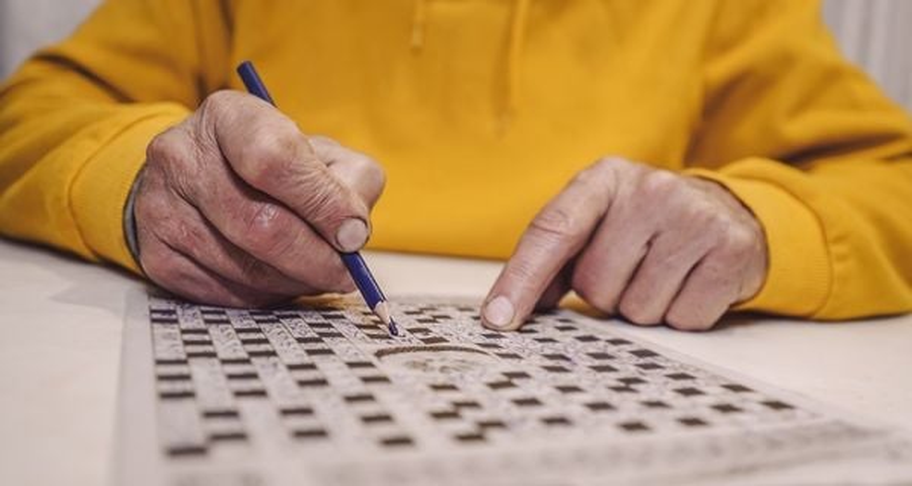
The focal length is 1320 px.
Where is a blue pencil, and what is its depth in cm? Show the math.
Pixel: (347, 258)
Endpoints: (243, 64), (395, 334)
Apparent size = √((395 - 243)² + (334 - 64)²) = 310 px
Physical size ≈ 13.5 cm
Depth = focal length · physical size / apparent size = 1320 · 13.5 / 310 = 57.5 cm
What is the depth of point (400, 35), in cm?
84.9
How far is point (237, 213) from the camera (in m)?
0.572
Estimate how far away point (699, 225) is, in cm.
63.2
